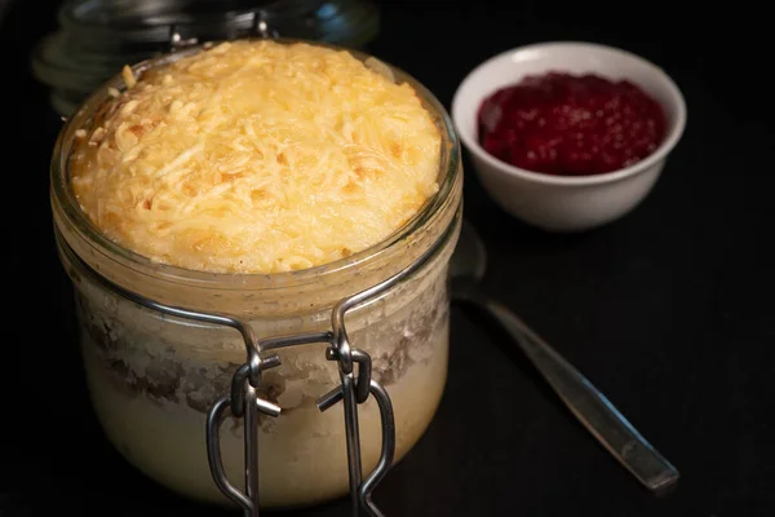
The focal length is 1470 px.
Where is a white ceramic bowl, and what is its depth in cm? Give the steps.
Position in the image: (566, 190)
Edge pixels: (455, 123), (672, 149)
Size in the image = sqrt((672 - 455)^2 + (149 - 123)^2) = 219 px
Real size: about 6.7 cm
Distance from the camera = focal length * real size / size in the image = 1470 * 6.7 / 219 = 45.0 cm
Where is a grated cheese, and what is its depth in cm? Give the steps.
Position in the image: (257, 158)
Edge pixels: (74, 173), (438, 145)
Size in the image = sqrt((438 - 74)^2 + (173 - 145)^2) = 365 px
Real size: about 8.6 cm
Distance from the camera = focal length * real size / size in the image = 1470 * 8.6 / 365 = 34.6 cm
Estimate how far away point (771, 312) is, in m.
0.437
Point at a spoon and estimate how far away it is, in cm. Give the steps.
Position in the image: (561, 372)
Edge pixels: (455, 248), (664, 486)
Size in the image = sqrt((664 - 455)^2 + (486 - 248)^2) = 317 px
Real size: about 8.8 cm
Distance from the camera = focal length * real size / size in the image = 1470 * 8.8 / 317 = 40.8 cm
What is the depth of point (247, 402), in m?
0.323
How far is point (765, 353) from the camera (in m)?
0.424
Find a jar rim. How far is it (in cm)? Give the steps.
Position in the image: (248, 282)
Edge pixels: (54, 197), (457, 185)
Size in the image = sqrt((457 - 54)^2 + (197 - 185)^2) = 403 px
Real size: about 9.4 cm
Distance from the camera = focal length * real size / size in the image = 1470 * 9.4 / 403 = 34.3 cm
